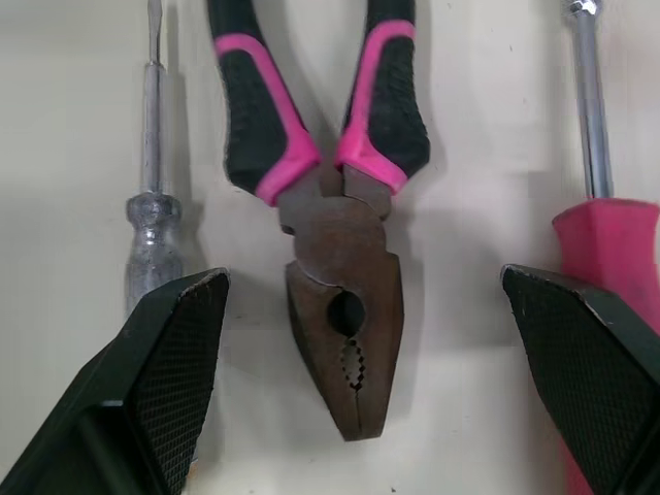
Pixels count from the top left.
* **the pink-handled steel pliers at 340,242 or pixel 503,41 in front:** the pink-handled steel pliers at 340,242
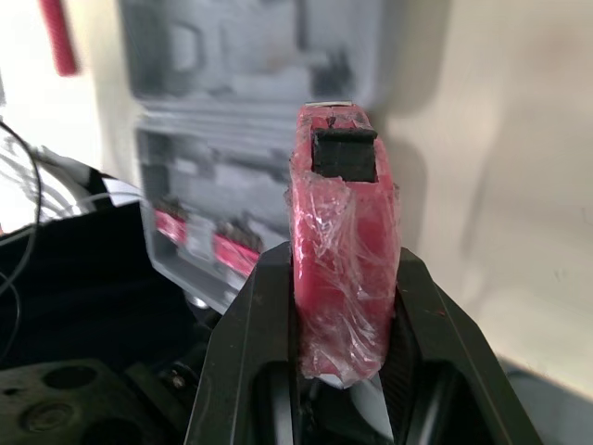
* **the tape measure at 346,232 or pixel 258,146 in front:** the tape measure at 346,232
